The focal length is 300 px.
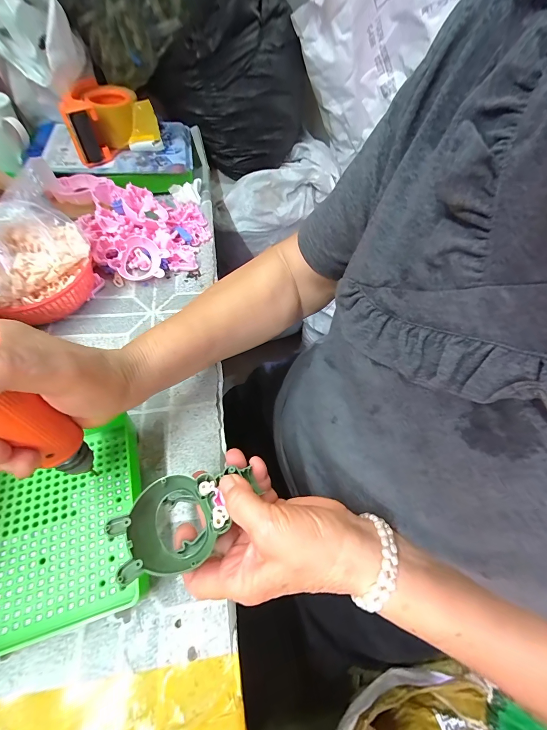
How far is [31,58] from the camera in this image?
418mm

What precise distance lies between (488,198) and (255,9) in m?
0.633

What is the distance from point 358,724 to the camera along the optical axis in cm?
27.9

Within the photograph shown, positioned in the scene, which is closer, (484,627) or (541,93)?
(541,93)

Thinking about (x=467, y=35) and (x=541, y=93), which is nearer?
(x=541, y=93)

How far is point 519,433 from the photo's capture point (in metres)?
0.160

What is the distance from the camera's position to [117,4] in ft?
1.302

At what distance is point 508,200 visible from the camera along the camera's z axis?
0.152 m

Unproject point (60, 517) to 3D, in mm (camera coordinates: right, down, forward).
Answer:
(-174, 125, 247)

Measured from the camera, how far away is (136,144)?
0.483 m

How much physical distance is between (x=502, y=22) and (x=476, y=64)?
1.9cm

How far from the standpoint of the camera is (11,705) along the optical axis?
0.199 m

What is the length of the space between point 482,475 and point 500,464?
0.45 inches

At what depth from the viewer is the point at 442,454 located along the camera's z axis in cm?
19.3

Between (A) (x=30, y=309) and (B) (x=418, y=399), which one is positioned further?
(A) (x=30, y=309)

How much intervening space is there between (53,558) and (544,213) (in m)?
0.374

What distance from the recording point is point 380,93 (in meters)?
0.643

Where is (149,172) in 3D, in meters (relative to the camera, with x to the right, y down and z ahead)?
(-0.200, -0.310, 0.489)

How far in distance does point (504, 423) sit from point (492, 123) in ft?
0.528

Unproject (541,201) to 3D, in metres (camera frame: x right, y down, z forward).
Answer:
(0.122, -0.074, 0.138)

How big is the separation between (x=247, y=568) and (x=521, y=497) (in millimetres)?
165

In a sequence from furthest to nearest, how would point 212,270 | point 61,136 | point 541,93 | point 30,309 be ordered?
point 61,136
point 212,270
point 30,309
point 541,93

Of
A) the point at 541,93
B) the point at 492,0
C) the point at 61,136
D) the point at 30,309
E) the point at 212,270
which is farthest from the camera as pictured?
the point at 61,136
